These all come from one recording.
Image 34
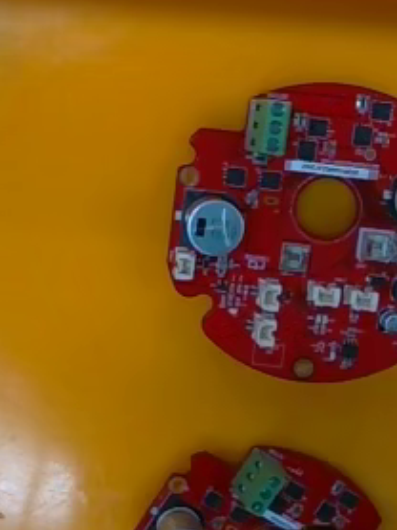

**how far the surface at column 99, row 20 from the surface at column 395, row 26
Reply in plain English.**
The distance separating the surface at column 99, row 20 and the surface at column 395, row 26 is roughly 8.7 centimeters.

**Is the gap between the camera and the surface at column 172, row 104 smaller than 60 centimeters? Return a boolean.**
true

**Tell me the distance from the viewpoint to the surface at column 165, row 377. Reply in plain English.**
The surface at column 165, row 377 lies at roughly 25.8 centimeters from the camera.

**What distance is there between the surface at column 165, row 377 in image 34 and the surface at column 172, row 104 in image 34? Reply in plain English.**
The Euclidean distance from the surface at column 165, row 377 in image 34 to the surface at column 172, row 104 in image 34 measures 9.2 centimeters.

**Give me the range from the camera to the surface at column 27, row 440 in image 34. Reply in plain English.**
The estimated depth of the surface at column 27, row 440 in image 34 from the camera is 26.4 centimeters.

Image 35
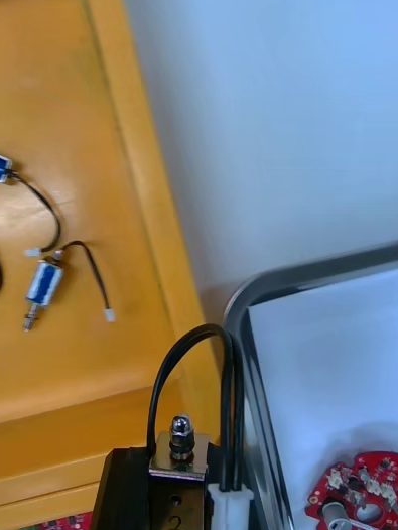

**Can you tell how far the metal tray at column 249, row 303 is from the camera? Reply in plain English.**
The camera sees the metal tray at column 249, row 303 at a depth of 24.7 centimeters.

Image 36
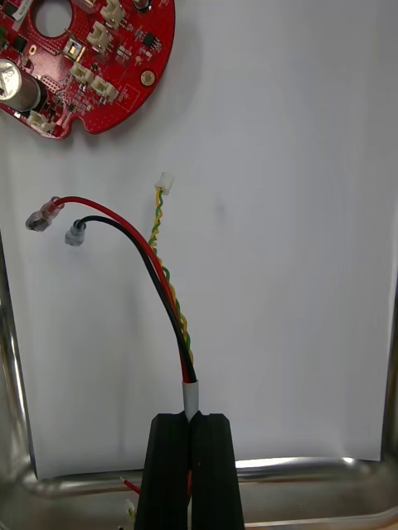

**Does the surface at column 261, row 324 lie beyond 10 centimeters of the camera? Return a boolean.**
true

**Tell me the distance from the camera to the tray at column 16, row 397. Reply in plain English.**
Looking through the camera, the tray at column 16, row 397 is about 18.4 centimeters away.

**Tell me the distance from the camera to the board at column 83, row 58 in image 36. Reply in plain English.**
The board at column 83, row 58 in image 36 sits 13.9 centimeters from the camera.

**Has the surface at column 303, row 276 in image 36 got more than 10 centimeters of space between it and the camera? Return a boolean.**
true

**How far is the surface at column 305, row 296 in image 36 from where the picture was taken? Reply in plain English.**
The estimated depth of the surface at column 305, row 296 in image 36 from the camera is 18.1 centimeters.

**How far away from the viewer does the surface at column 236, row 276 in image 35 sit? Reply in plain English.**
Relative to the camera, the surface at column 236, row 276 in image 35 sits at a depth of 27.2 centimeters.

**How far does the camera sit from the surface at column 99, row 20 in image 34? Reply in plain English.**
The surface at column 99, row 20 in image 34 is at a depth of 21.7 centimeters.

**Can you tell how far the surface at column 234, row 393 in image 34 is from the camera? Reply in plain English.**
The photo places the surface at column 234, row 393 in image 34 at a depth of 26.2 centimeters.

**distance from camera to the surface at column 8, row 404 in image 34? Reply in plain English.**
The camera is separated from the surface at column 8, row 404 in image 34 by 25.8 centimeters.

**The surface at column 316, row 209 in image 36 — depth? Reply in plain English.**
The distance from the camera to the surface at column 316, row 209 in image 36 is 17.0 centimeters.

